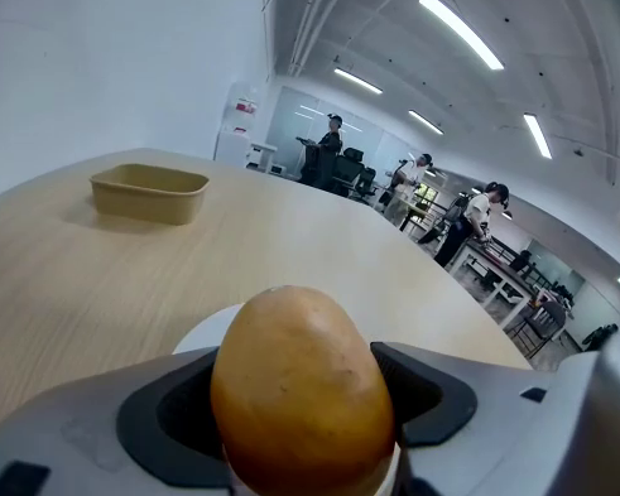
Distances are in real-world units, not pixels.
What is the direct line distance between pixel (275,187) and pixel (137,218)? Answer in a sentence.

Between pixel (275,187) and pixel (137,218), the distance is 41.3 cm.

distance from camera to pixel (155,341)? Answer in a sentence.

From the lens, pixel (155,341) is about 9.7 cm away.

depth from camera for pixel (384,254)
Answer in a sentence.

Measured from the camera, pixel (384,254) is 38.4 cm away.

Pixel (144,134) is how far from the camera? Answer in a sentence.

Pixel (144,134) is at a depth of 51.0 cm.

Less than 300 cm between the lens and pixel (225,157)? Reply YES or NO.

YES

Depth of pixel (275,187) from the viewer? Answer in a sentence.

From the viewpoint of this photo, pixel (275,187) is 56.0 cm away.

